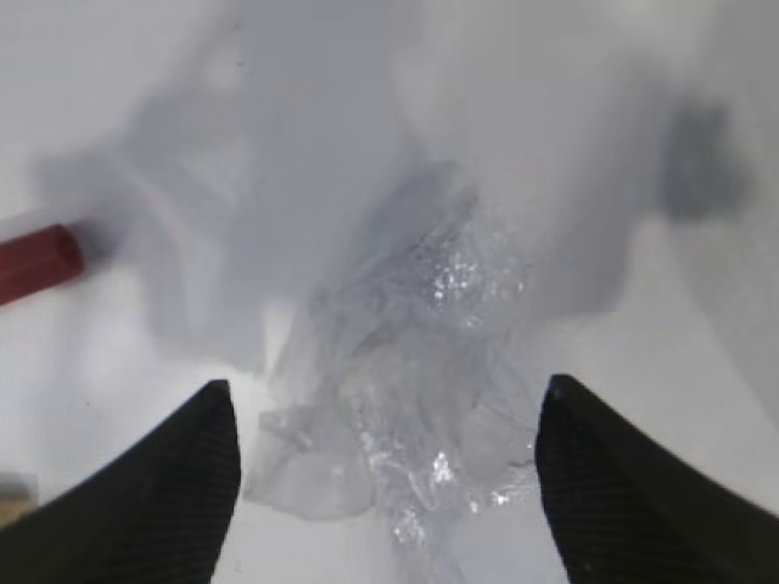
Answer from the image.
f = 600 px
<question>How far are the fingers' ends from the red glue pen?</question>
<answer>75 millimetres</answer>
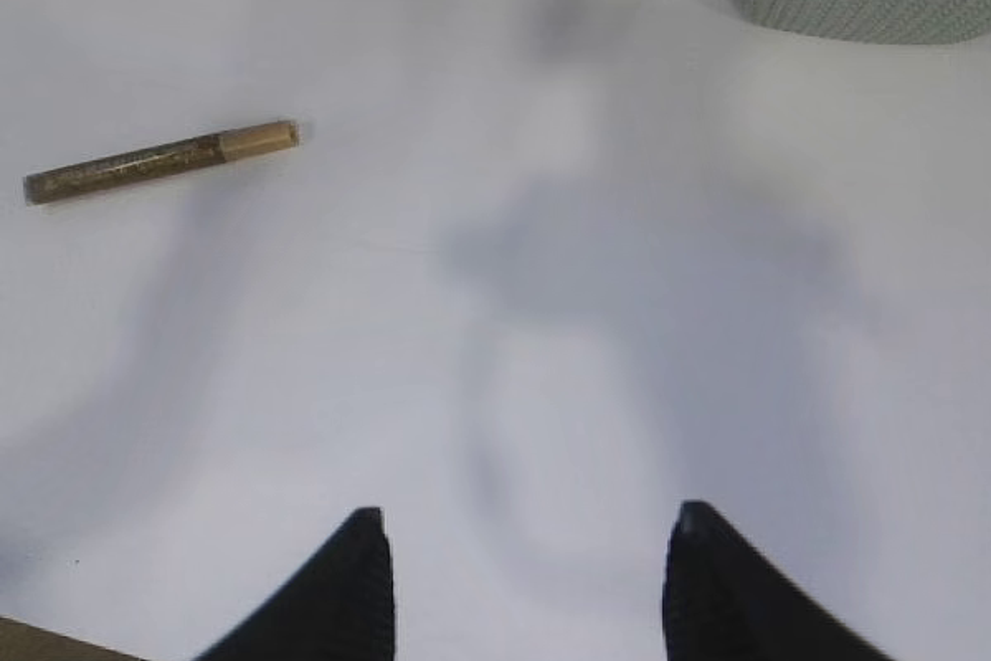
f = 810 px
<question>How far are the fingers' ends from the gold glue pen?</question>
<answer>323 millimetres</answer>
